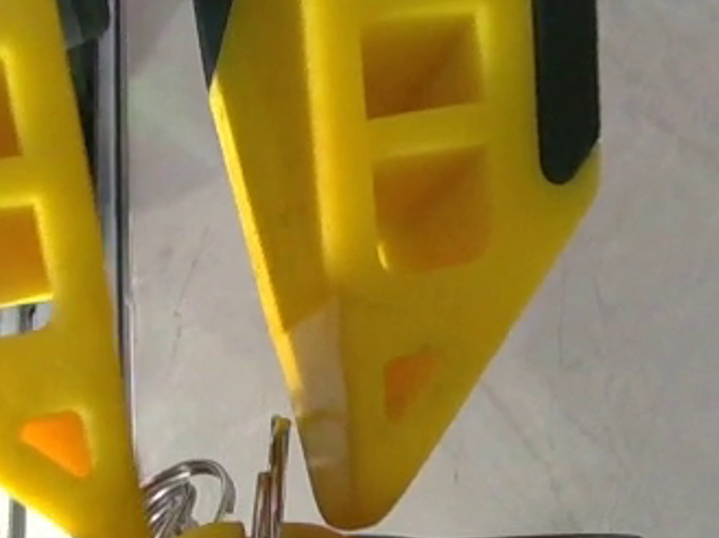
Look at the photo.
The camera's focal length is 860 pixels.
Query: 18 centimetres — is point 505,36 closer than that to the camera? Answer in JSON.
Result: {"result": true}
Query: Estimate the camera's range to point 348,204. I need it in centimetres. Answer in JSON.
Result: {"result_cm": 7}
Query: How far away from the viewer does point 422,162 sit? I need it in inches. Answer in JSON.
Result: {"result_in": 3}
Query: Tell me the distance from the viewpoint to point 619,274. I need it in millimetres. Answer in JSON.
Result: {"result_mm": 483}
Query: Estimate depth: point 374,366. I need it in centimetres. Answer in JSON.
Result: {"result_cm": 8}
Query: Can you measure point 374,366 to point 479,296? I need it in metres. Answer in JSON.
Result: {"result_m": 0.01}
